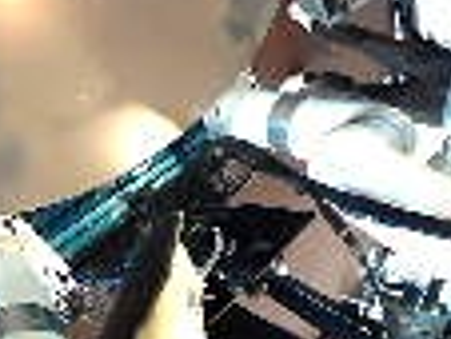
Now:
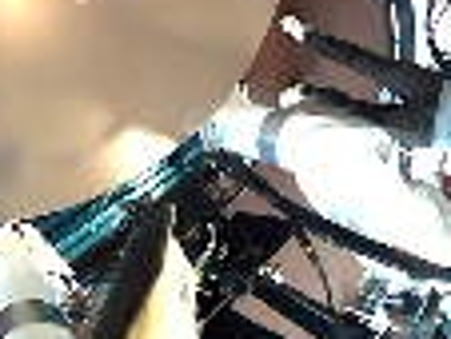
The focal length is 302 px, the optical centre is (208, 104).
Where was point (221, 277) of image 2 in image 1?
[228, 275]
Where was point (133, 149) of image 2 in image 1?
[134, 135]
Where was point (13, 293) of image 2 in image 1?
[6, 294]
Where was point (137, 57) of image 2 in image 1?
[140, 37]
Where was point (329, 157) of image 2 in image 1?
[342, 139]
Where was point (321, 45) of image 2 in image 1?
[327, 31]
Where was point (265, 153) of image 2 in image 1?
[275, 140]
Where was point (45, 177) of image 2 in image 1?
[40, 168]
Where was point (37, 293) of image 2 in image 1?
[31, 294]
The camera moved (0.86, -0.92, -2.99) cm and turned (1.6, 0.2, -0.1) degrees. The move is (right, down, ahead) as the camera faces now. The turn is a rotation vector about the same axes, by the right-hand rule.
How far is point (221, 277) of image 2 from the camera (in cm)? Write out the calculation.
Match in image 1: (228, 275)
Lens distortion: too large to triangulate
Depth by eye: about 34.9 cm
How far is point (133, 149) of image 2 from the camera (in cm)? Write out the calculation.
Match in image 1: (134, 135)
Lens distortion: small
Corrected for the turn = (134, 135) rotated by (-1.6, -0.2, 0.1) degrees = (133, 143)
Disparity in y = 143 - 149 = -6 px, too small to triangulate
Depth by eye: about 39.4 cm
